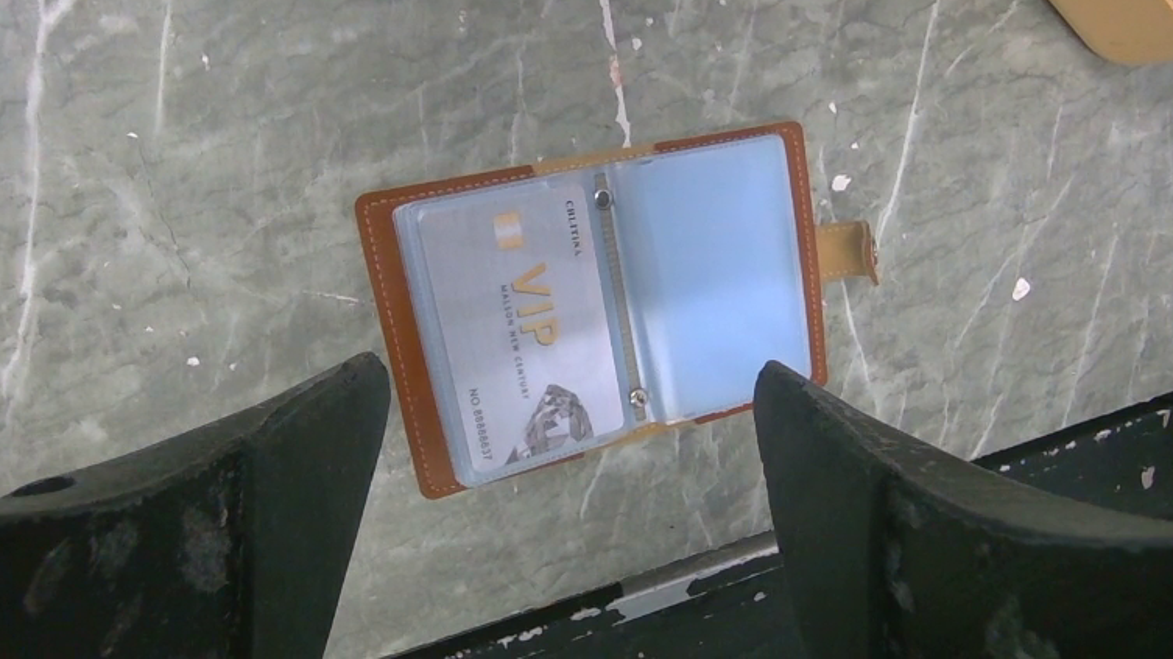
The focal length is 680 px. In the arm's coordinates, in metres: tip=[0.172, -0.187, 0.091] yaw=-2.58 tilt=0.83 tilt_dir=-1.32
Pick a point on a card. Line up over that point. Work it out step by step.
Card: pixel (508, 242)
Spot straight below the gripper: (506, 320)
Gap right in the picture ≈ 0.001 m
Gap up in the picture ≈ 0.026 m
Picture right, in the arm's axes = (cos(yaw), sin(yaw)) = (cos(-2.58), sin(-2.58)) = (-0.846, -0.533)
Picture up, in the arm's axes = (-sin(yaw), cos(yaw)) = (0.533, -0.846)
Move = gap right × picture right + gap up × picture up = 0.001 × (-0.846, -0.533) + 0.026 × (0.533, -0.846) = (0.013, -0.023) m
Goal = tip + move = (0.172, -0.187) + (0.013, -0.023) = (0.185, -0.210) m
Distance to move = √(0.013² + (-0.023)²) = 0.026 m
Lined up already (within 0.02 m)? 0.026 ≥ 0.02, so no
